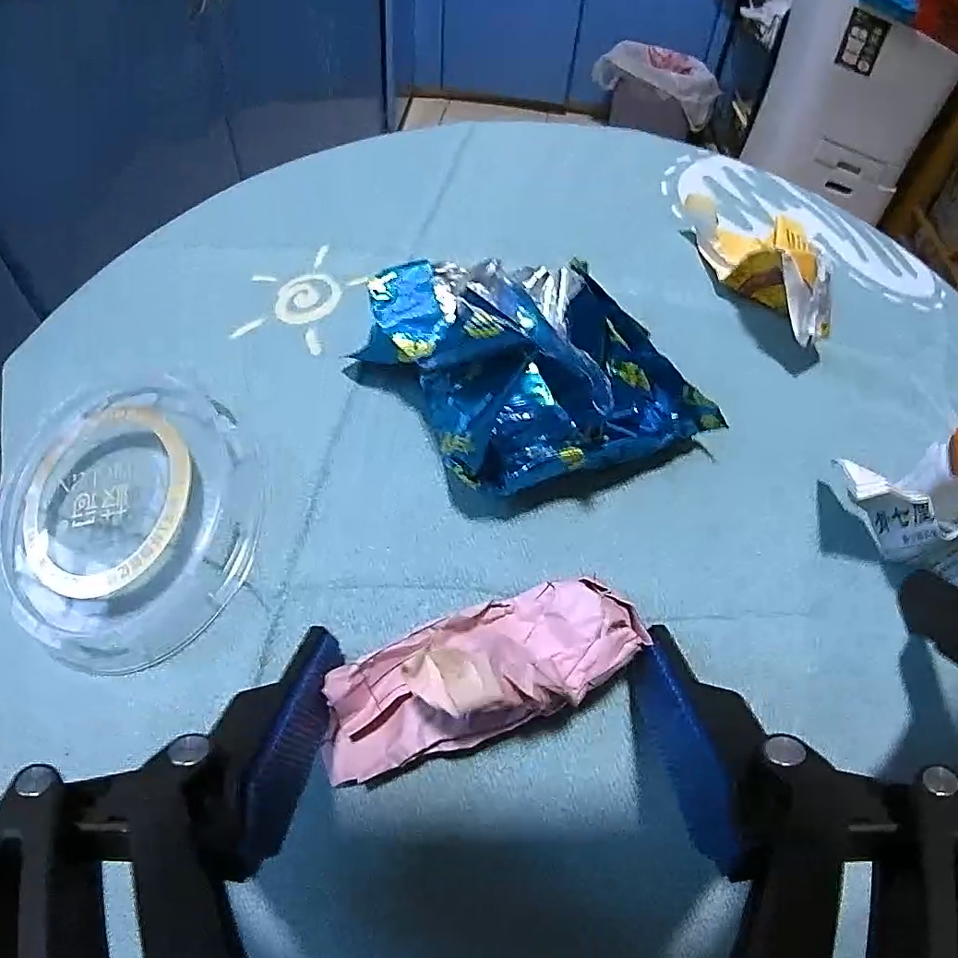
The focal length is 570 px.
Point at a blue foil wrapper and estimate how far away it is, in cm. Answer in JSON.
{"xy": [543, 378], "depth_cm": 12.8}
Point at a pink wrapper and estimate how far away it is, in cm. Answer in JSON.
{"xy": [496, 666], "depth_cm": 10.6}
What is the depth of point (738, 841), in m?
0.060
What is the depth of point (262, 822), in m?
0.068
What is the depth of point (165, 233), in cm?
19.0
